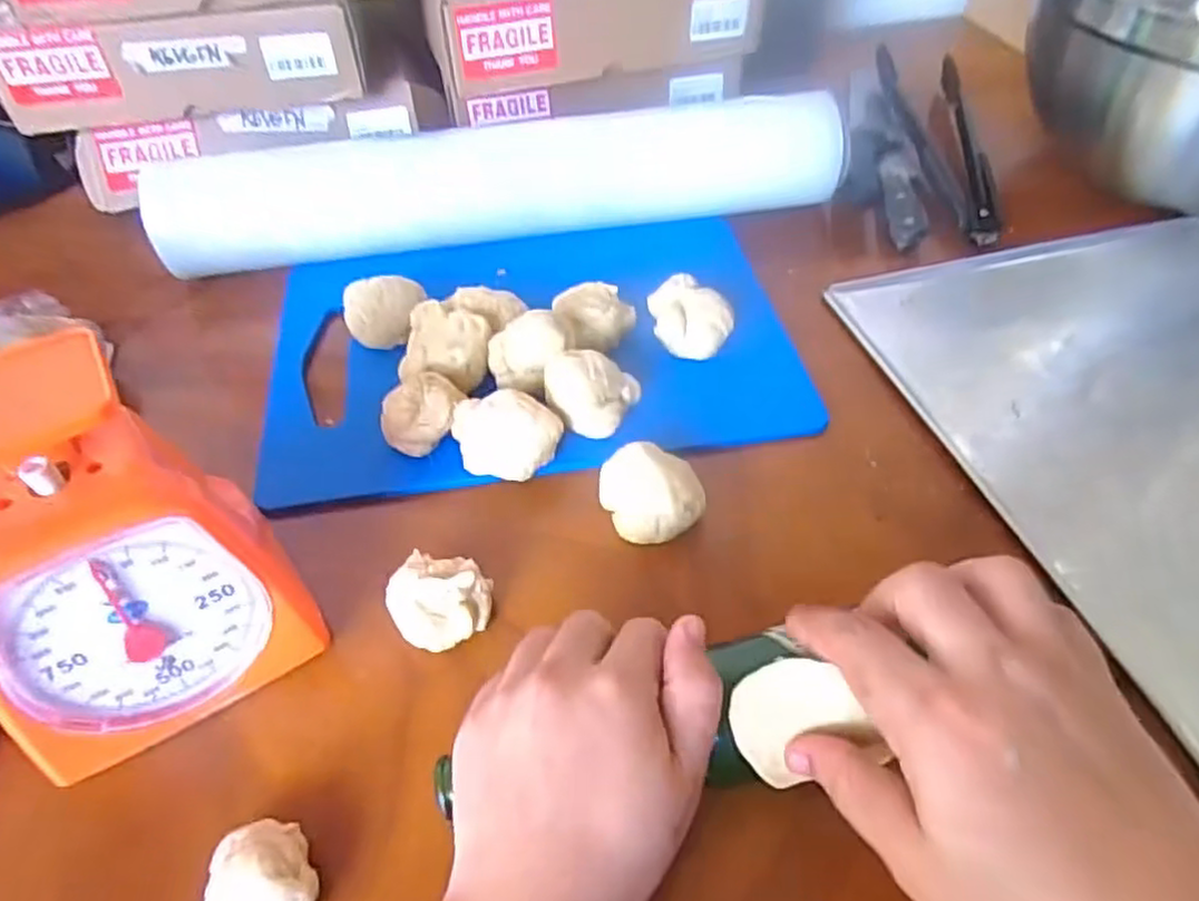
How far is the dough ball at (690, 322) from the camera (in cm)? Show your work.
Edge pixels: (658, 286), (720, 349)
True size ≈ 5.7 cm
Size in pixels = √((720 − 658)² + (349 − 286)²) = 88 px
Focal length ≈ 760 px
Depth = focal length × true size ÷ size in pixels = 760 × 5.7 ÷ 88 = 49.2 cm
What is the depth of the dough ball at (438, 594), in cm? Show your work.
Edge pixels: (384, 600), (492, 600)
True size ≈ 5.2 cm
Size in pixels = 492 − 384 = 108 px
Depth = focal length × true size ÷ size in pixels = 760 × 5.2 ÷ 108 = 36.6 cm
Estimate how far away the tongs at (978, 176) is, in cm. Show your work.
Edge pixels: (877, 46), (995, 244)
True size ≈ 20.0 cm
Size in pixels = √((995 − 877)² + (244 − 46)²) = 230 px
Depth = focal length × true size ÷ size in pixels = 760 × 20.0 ÷ 230 = 66.1 cm
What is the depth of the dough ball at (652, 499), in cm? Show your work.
Edge pixels: (598, 493), (705, 493)
True size ≈ 5.7 cm
Size in pixels = 705 − 598 = 107 px
Depth = focal length × true size ÷ size in pixels = 760 × 5.7 ÷ 107 = 40.5 cm
